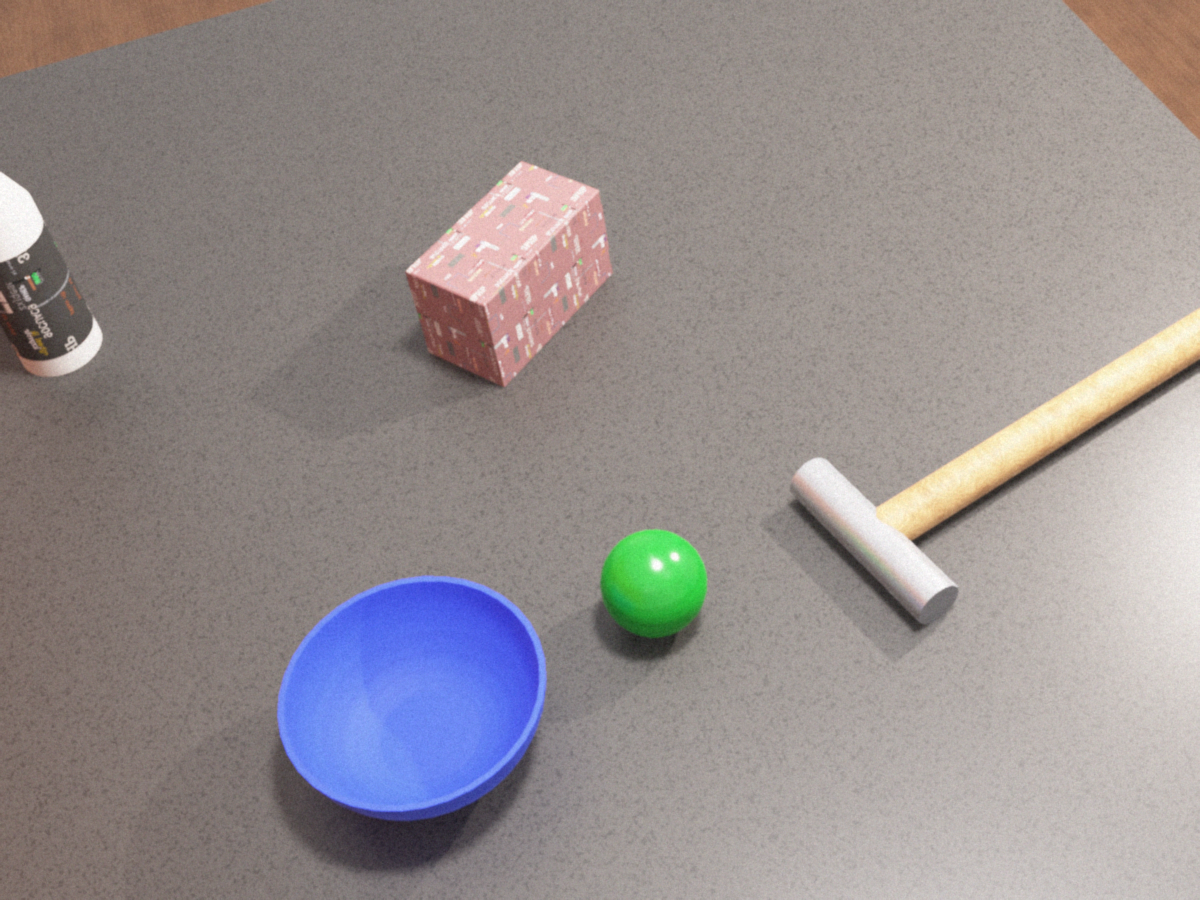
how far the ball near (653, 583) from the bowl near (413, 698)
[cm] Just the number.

14.4

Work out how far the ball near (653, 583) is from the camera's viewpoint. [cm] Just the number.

78.4

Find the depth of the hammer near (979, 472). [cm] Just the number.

83.9

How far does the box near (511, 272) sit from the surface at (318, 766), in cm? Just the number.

31.8

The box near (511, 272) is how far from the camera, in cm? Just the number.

91.9

